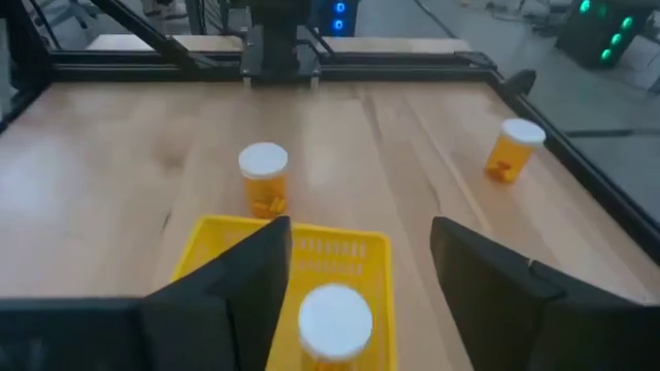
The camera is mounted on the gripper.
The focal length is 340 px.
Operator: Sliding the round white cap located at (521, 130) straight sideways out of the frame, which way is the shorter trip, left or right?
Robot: right
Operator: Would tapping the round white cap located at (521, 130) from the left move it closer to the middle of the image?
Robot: no
